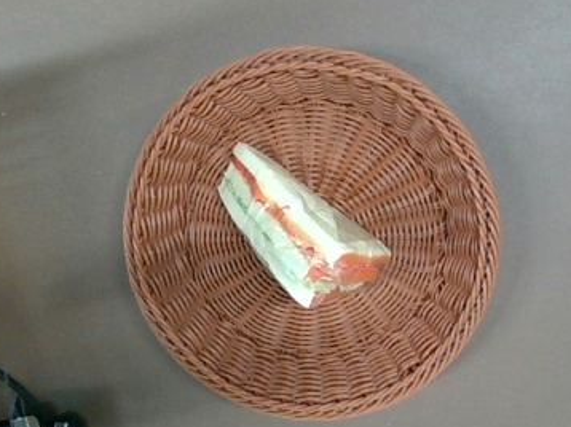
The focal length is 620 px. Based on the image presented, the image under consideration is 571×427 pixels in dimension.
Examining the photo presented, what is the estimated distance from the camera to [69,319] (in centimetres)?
57.1

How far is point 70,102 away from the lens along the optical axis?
1.781 feet

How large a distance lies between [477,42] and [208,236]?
27.1 centimetres

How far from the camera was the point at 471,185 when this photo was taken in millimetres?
452

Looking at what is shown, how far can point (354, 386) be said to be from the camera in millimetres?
504

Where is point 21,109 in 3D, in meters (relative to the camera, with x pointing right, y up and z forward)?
(-0.222, 0.087, 0.549)

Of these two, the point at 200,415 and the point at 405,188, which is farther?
the point at 200,415

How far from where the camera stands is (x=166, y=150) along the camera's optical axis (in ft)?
1.614

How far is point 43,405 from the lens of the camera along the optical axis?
58.7cm

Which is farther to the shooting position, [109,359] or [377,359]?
[109,359]

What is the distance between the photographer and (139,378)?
57.0 centimetres

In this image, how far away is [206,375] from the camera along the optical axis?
505 mm

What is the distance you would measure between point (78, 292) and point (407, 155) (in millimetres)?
314

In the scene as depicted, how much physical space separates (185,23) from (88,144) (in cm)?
13.1

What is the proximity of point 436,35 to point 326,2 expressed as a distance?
0.300ft

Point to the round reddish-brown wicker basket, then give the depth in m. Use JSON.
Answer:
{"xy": [452, 303], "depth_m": 0.482}

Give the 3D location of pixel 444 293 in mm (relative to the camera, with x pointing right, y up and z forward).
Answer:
(130, -66, 493)

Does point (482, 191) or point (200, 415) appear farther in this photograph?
point (200, 415)
